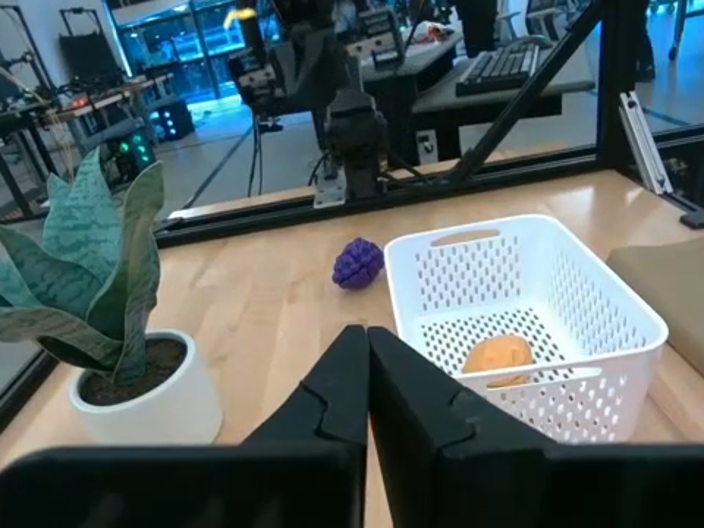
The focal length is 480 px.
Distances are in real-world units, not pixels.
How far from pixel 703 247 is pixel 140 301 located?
0.49 meters

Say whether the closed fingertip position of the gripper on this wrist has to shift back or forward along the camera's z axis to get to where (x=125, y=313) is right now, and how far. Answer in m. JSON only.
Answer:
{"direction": "forward", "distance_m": 0.199}

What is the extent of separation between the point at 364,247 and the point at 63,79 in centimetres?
473.9

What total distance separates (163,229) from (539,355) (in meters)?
0.62

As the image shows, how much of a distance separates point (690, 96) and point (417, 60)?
3012 mm

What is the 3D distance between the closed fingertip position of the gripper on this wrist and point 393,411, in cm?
3.0

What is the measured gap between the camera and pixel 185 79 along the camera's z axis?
4.69 m

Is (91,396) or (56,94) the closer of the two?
(91,396)

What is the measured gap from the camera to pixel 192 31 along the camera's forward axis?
4536 mm

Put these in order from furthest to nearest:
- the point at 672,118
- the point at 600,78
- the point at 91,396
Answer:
the point at 672,118
the point at 600,78
the point at 91,396

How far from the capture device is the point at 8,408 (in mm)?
434

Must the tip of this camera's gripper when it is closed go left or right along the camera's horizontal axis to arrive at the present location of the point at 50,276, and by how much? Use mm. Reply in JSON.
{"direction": "left", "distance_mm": 199}

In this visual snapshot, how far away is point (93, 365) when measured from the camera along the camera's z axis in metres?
0.32

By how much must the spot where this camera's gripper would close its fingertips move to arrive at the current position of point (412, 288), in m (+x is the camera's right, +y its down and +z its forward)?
(0.052, 0.003, 0.342)

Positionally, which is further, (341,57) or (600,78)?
(600,78)

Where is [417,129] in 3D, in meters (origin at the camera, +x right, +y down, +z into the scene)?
(0.146, -0.304, 1.088)

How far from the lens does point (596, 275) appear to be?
342 millimetres

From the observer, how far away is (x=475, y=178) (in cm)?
72.9

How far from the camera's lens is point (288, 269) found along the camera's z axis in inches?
24.23

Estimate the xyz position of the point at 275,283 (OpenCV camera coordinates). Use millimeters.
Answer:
(-96, 25, 584)

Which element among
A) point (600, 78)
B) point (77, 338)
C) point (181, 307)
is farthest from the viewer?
point (600, 78)

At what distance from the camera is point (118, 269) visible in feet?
0.95

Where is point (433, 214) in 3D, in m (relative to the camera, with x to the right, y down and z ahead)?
(0.114, -0.069, 0.681)

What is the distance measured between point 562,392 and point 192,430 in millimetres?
258

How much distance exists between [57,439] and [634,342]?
455mm

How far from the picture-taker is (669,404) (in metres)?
0.33

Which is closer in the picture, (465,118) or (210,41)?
(465,118)
